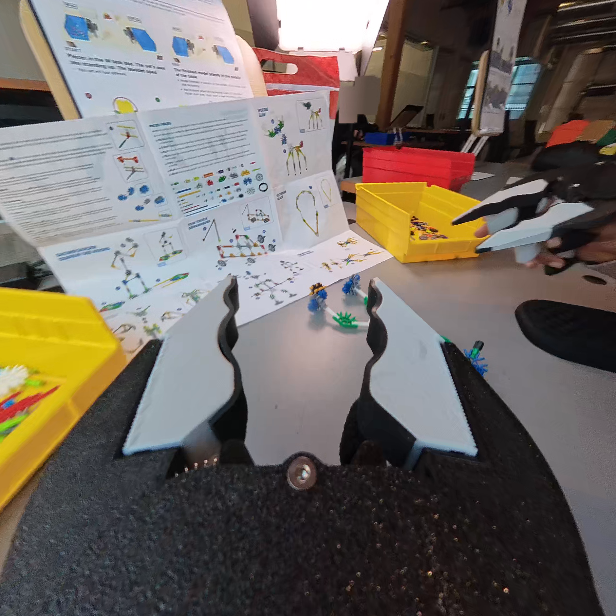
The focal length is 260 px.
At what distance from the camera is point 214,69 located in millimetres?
441

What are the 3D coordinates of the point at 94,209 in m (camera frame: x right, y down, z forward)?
(-0.292, -0.136, 0.360)

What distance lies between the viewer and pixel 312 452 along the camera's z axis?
23.7 cm

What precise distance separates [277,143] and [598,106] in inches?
202.75

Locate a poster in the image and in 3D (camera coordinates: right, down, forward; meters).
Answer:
(142,49), at (-0.237, -0.370, 0.374)

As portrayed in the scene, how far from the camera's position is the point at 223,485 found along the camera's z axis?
0.165 feet

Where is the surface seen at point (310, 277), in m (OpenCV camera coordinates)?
(0.005, -0.057, 0.494)

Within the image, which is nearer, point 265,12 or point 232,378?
point 232,378

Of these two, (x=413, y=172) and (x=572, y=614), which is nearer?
(x=572, y=614)

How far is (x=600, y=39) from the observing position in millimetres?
4341

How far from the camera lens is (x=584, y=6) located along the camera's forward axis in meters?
4.263

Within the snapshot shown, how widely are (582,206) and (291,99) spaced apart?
476 mm

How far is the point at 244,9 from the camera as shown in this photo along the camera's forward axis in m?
3.470

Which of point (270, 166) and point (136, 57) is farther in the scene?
point (270, 166)

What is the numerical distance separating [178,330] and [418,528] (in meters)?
0.087

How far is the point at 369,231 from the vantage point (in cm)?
68.0

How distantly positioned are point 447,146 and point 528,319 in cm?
441.0

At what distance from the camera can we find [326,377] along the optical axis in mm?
305
